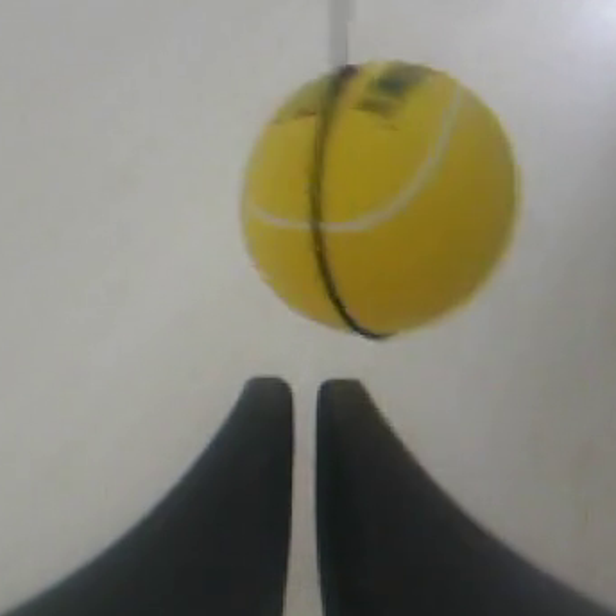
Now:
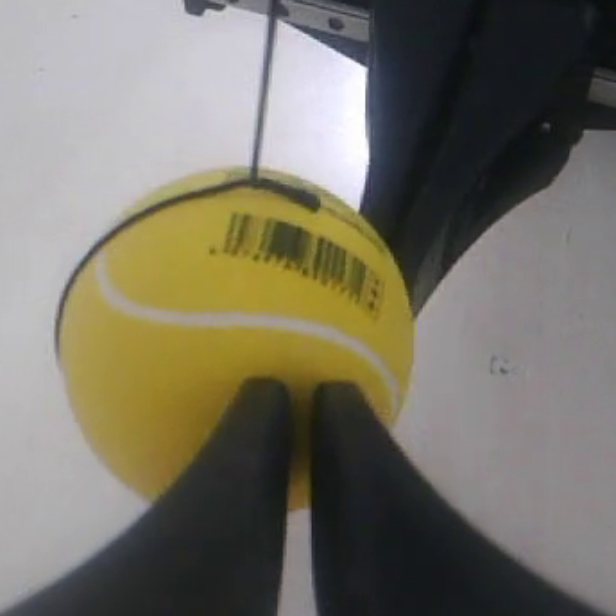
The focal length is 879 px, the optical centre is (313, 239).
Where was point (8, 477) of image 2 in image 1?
[227, 326]
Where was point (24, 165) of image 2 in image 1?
[241, 45]
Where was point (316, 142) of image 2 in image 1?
[521, 7]
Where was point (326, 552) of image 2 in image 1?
on the gripper
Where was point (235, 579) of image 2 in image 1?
on the gripper
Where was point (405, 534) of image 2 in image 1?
on the gripper
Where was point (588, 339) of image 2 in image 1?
out of view
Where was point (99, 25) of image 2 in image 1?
out of view
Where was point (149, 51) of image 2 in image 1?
out of view
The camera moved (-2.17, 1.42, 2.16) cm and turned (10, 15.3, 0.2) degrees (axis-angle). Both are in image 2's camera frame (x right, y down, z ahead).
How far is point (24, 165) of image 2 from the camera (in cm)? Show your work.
In image 1: (241, 45)
Lens distortion: small
With the camera's turn undone = (241, 45) rotated by (-10, -15.3, -0.2) degrees = (-3, 196)
Parallax in y = 196 − 165 = 31 px
Pixels from centre = 196 − 239 = -43 px
Depth = (focal length × move down − pixels from centre × move ahead) ÷ parallax = (879 × 1.42 − (-43) × 2.16) ÷ 31 = (1248.18 − (-92.88)) ÷ 31 = 1341.06 ÷ 31 = 43.3 cm
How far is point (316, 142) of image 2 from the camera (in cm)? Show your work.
In image 1: (521, 7)
Lens distortion: small
With the camera's turn undone = (521, 7) rotated by (-10, -15.3, -0.2) degrees = (279, 170)
Parallax in x = 279 − 316 = -37 px
Pixels from centre = 279 − 313 = -34 px
Depth = (focal length × move right − pixels from centre × move ahead) ÷ parallax = (879 × (-2.17) − (-34) × 2.16) ÷ (-37) = (-1907.43 − (-73.44)) ÷ (-37) = -1833.99 ÷ (-37) = 49.6 cm
